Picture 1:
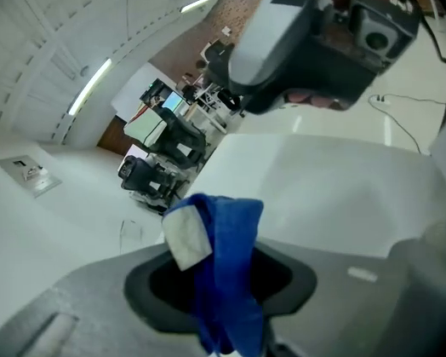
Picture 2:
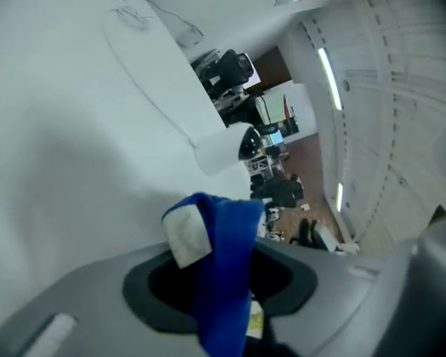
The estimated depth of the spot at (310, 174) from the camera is 5.21 m.
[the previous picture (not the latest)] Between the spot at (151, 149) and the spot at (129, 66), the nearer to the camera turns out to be the spot at (151, 149).
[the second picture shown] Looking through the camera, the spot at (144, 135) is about 0.13 m away.
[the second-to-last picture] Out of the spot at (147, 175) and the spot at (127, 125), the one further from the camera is the spot at (147, 175).
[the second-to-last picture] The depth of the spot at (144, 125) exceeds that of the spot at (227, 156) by 0.63 m.
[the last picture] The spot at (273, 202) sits 2.06 m from the camera.
